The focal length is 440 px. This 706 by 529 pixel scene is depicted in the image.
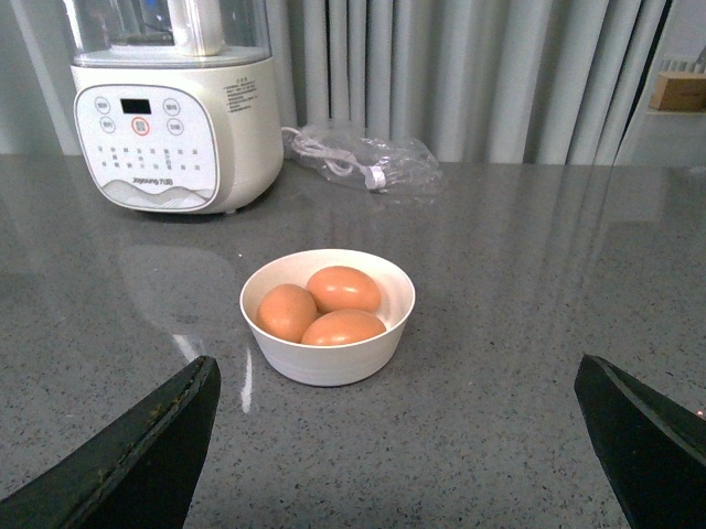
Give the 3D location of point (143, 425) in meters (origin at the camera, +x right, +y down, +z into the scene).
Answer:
(-0.035, 0.026, 0.073)

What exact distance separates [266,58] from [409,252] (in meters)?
0.288

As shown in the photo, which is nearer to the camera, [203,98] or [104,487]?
[104,487]

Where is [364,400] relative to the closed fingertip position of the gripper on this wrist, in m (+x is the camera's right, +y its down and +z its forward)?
(-0.001, 0.061, 0.181)

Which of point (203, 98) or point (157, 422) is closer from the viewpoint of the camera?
point (157, 422)

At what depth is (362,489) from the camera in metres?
0.229

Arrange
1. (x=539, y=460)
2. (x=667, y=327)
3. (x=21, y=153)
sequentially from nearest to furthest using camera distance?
(x=539, y=460), (x=667, y=327), (x=21, y=153)

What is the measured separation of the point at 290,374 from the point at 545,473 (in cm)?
15.9

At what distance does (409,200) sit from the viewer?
574 mm

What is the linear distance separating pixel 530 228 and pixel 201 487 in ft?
1.395

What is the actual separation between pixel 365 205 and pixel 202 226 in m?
0.199

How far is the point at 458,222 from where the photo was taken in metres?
0.518

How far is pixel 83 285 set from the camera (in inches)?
15.61

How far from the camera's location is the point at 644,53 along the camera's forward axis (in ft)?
2.028

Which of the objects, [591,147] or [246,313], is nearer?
[246,313]

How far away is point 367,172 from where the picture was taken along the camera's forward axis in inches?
23.79

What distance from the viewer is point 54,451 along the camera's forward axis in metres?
0.248

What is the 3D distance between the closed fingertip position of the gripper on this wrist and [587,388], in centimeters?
4.4

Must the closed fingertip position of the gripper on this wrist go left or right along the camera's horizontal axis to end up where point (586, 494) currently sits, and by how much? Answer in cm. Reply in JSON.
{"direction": "right", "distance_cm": 11.3}

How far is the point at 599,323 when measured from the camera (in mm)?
350

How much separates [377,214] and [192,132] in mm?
225

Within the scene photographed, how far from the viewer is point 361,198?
576 mm

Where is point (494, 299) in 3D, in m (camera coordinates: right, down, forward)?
(0.122, 0.025, 0.379)

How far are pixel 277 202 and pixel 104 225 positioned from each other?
0.668 feet

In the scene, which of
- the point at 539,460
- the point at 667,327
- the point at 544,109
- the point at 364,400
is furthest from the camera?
the point at 544,109

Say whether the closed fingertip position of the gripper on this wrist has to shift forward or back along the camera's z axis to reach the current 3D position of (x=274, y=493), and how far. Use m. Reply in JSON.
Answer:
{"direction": "forward", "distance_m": 0.128}

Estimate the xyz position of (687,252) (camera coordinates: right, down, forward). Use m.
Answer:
(0.347, -0.018, 0.452)
